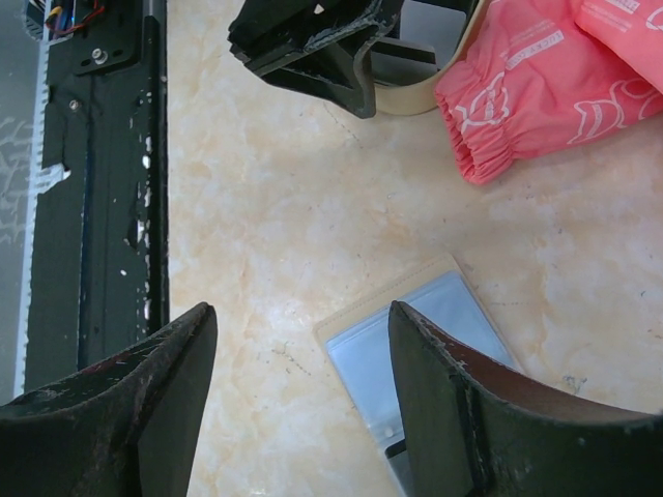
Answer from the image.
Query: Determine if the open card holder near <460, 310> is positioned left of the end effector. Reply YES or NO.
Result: NO
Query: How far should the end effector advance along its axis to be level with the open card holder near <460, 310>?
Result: 67 millimetres
